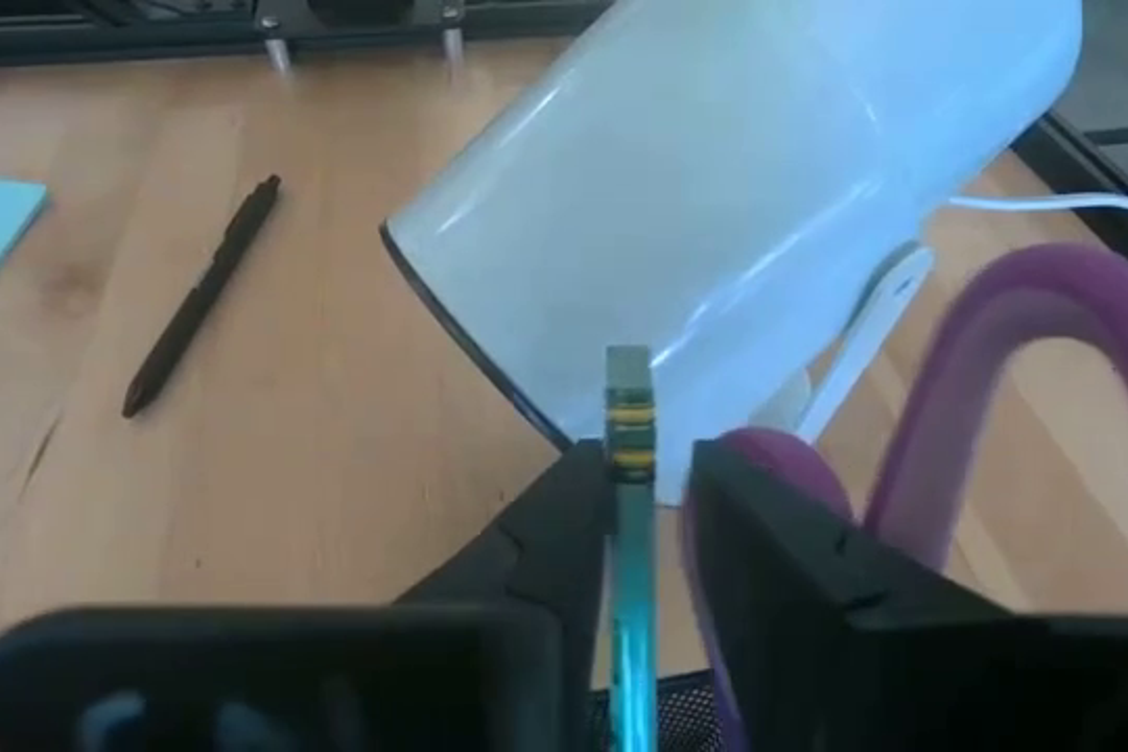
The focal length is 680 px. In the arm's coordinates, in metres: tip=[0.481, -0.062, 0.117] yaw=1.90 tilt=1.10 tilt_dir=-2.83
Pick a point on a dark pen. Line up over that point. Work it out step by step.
Dark pen: at (178, 333)
Going straight down, the gripper lands at: (643, 491)
Error right in the image: about -0.172 m
Error up in the image: about 0.141 m
Image right, in the arm's axes = (cos(yaw), sin(yaw)) = (cos(1.90), sin(1.90)) = (-0.323, 0.946)
Image up, in the arm's axes = (-sin(yaw), cos(yaw)) = (-0.946, -0.323)
Move = error right * image right + error up * image up = -0.172 * (-0.323, 0.946) + 0.141 * (-0.946, -0.323) = (-0.078, -0.208) m
Target = tip + move = (0.481, -0.062) + (-0.078, -0.208) = (0.403, -0.270) m
Distance to move = sqrt((-0.078)^2 + (-0.208)^2) = 0.222 m
Already lined up (within 0.02 m)? 0.222 >= 0.02, so no
